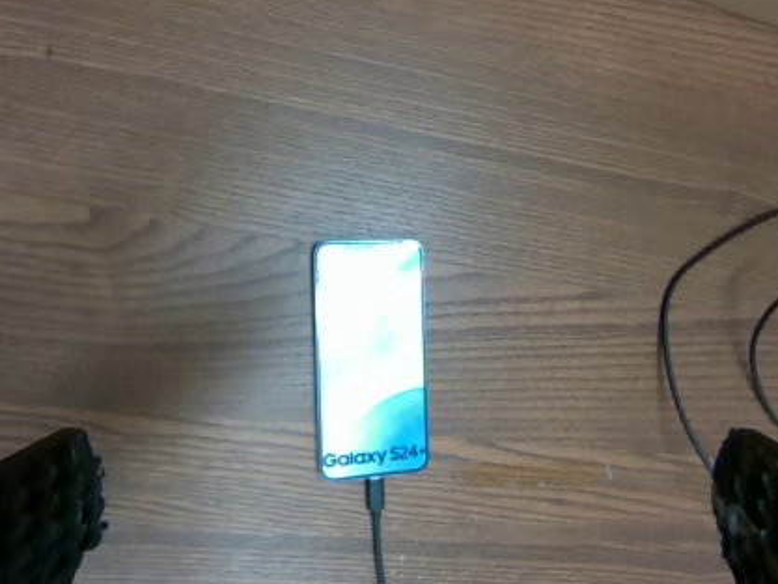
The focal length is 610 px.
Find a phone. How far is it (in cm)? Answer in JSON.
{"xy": [370, 273], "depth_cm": 41.1}
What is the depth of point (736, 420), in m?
0.498
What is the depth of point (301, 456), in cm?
40.0
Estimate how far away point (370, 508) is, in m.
0.409
